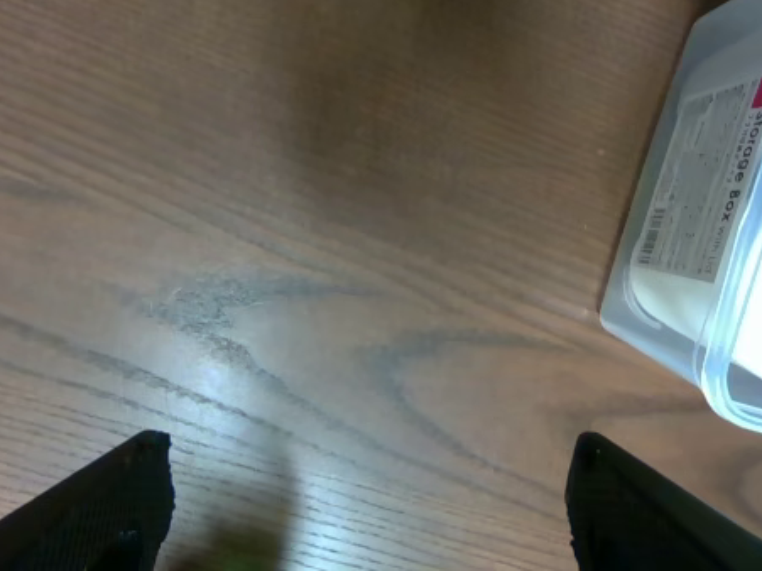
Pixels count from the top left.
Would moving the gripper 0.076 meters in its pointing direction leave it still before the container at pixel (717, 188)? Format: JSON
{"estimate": true}
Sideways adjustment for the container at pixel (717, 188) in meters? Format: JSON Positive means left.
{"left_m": -0.129}
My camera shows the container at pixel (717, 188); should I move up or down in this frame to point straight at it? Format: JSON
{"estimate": "up"}
